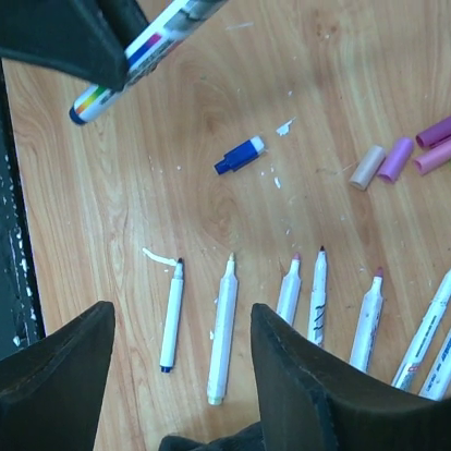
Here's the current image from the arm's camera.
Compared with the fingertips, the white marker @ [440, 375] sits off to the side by 16.6 cm right.
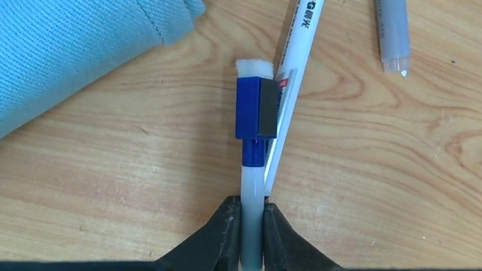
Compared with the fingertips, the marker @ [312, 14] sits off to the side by 2.2 cm right.
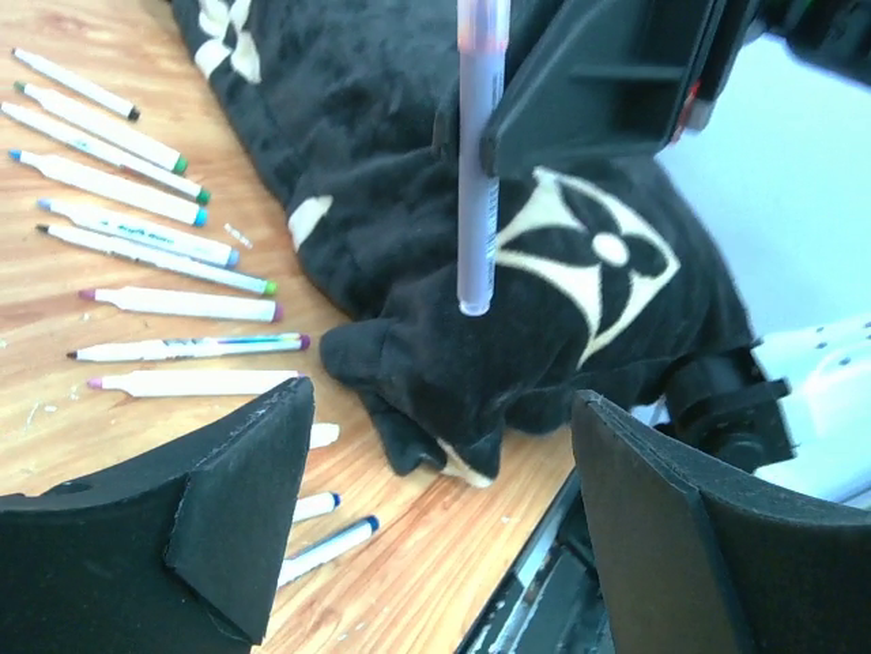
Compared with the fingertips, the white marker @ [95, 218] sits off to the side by 21.1 cm left.
